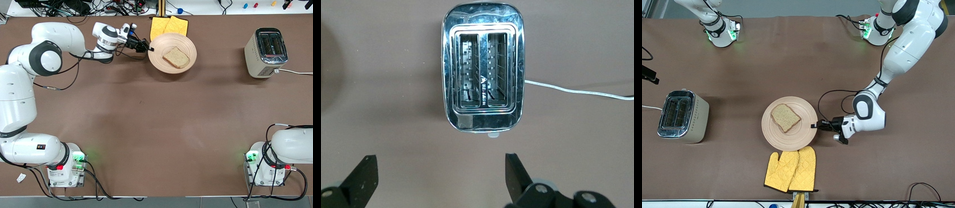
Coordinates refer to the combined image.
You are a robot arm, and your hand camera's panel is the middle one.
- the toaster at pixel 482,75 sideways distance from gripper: 6 centimetres right
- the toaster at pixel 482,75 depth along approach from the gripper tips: 25 centimetres
